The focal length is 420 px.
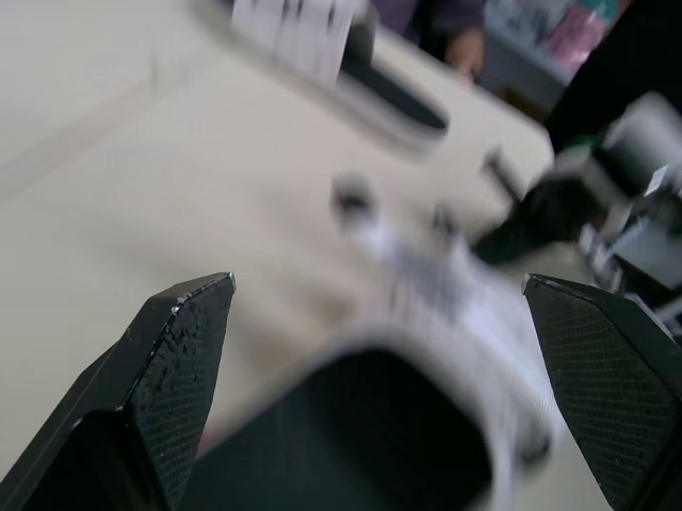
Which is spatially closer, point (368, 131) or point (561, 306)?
point (561, 306)

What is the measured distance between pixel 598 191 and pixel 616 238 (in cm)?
3.2

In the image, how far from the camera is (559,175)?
0.902 feet

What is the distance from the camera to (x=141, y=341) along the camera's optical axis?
0.064m

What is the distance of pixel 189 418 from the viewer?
0.074 meters

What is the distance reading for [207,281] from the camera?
0.090m

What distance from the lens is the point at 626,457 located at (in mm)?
65

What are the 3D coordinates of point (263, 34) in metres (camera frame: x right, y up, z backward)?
(-0.067, 0.189, -0.358)

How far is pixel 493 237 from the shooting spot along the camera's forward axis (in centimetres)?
29.0

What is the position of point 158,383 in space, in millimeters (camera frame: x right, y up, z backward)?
(-28, -19, -63)

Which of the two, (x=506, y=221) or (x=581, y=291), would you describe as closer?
(x=581, y=291)

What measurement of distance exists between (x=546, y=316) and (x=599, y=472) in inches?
1.24

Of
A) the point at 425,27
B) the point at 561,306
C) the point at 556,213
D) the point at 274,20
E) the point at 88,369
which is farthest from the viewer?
the point at 425,27

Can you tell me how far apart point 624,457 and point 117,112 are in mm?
312

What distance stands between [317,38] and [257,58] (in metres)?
0.058

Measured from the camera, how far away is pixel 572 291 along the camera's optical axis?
0.083 m

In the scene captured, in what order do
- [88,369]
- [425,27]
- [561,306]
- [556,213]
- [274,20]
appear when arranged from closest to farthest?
[88,369] → [561,306] → [556,213] → [274,20] → [425,27]

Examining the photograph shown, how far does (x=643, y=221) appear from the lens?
0.246 m

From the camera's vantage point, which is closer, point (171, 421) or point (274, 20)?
point (171, 421)

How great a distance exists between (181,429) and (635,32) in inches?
41.90

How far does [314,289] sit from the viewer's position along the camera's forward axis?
0.764 ft

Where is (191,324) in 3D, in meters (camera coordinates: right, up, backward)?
(-0.027, -0.012, -0.075)

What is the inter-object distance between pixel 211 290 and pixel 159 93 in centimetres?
28.0
